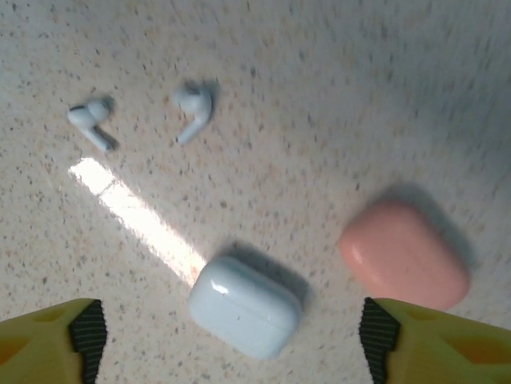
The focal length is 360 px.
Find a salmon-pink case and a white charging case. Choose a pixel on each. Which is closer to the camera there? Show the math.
Salmon-pink case: pixel (404, 254), depth ≈ 16.6 cm
White charging case: pixel (243, 305), depth ≈ 18.8 cm
Depths: 16.6 < 18.8
Answer: salmon-pink case
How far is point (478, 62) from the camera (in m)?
0.167
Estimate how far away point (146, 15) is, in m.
0.200
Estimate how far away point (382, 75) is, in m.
0.177
